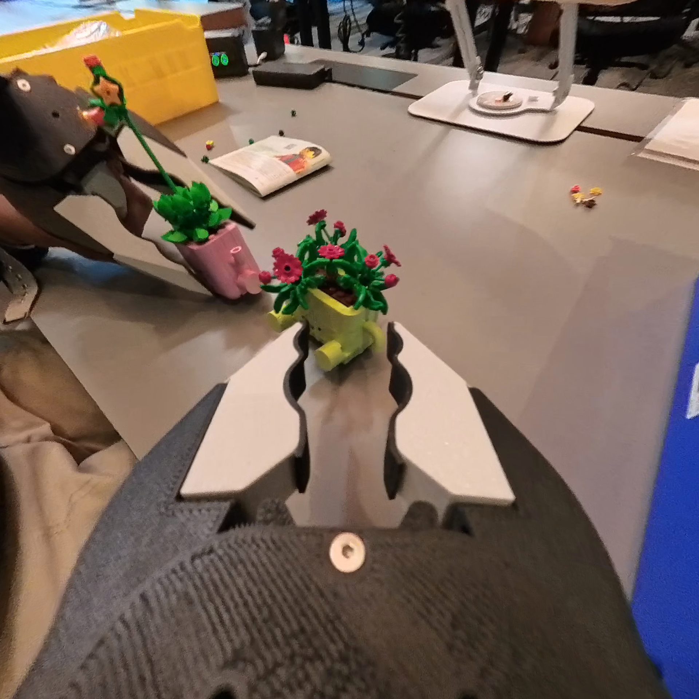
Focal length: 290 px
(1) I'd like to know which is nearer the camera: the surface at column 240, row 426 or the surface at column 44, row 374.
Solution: The surface at column 240, row 426.
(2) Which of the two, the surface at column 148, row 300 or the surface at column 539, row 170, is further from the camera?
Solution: The surface at column 539, row 170.
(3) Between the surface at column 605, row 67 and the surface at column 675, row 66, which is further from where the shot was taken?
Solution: The surface at column 675, row 66.
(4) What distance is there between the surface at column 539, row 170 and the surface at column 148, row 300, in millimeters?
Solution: Approximately 428 millimetres.
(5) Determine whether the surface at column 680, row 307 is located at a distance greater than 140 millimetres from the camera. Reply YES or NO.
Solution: YES.
